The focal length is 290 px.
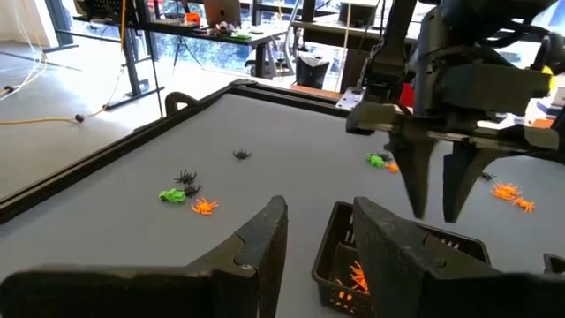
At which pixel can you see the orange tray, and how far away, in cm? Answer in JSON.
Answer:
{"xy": [340, 264], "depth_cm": 31.7}

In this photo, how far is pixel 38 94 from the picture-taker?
2.70m

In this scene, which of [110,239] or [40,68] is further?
[40,68]

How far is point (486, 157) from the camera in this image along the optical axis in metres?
0.26

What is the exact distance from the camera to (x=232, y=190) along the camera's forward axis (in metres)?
0.42

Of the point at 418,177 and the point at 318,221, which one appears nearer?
the point at 418,177

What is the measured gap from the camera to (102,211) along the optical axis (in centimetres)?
36.1

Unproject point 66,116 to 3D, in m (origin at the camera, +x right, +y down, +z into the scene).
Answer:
(-1.819, -0.380, 2.357)

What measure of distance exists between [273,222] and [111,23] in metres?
2.56

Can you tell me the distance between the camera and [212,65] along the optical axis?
11.423ft

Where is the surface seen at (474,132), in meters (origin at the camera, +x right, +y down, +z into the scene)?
(0.169, -0.026, 0.253)

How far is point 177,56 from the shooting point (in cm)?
344.3

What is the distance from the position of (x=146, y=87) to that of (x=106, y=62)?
103.4 centimetres

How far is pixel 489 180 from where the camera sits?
0.50 metres

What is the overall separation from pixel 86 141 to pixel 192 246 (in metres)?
2.19

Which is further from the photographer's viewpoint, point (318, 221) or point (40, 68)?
point (40, 68)

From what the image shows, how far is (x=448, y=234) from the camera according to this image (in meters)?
0.30

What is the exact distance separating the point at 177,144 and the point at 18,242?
10.02 inches
